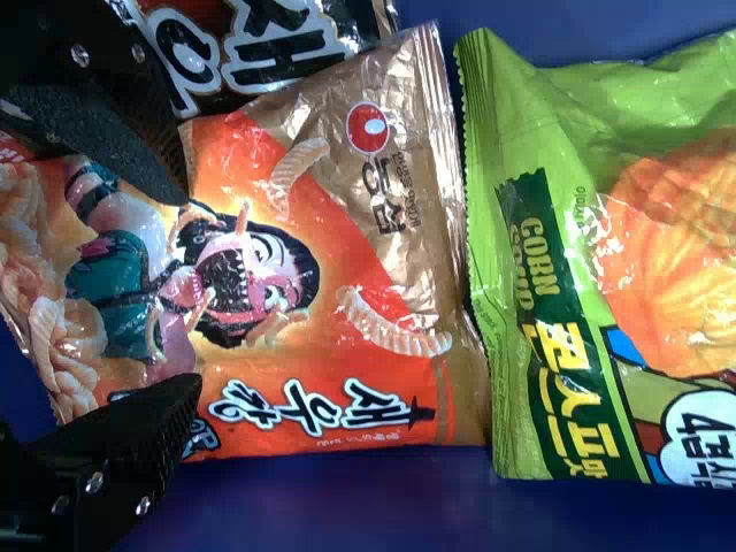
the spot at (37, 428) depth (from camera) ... 23.7 centimeters
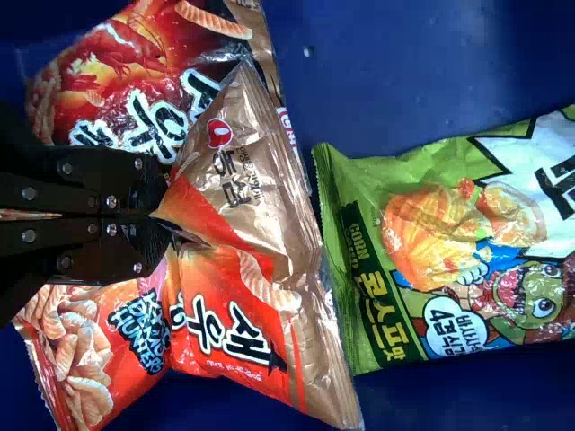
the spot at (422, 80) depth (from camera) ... 23.1 centimeters
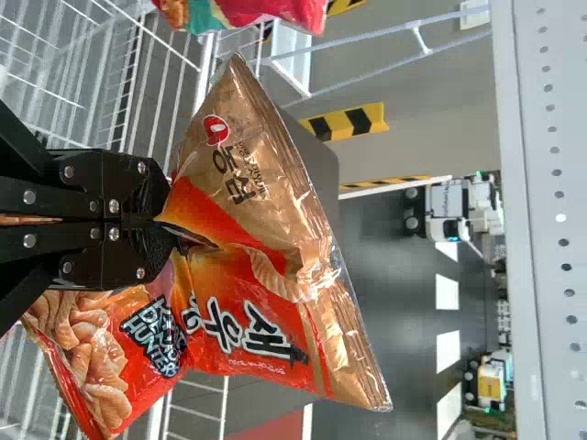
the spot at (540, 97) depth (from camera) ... 25.8 centimeters
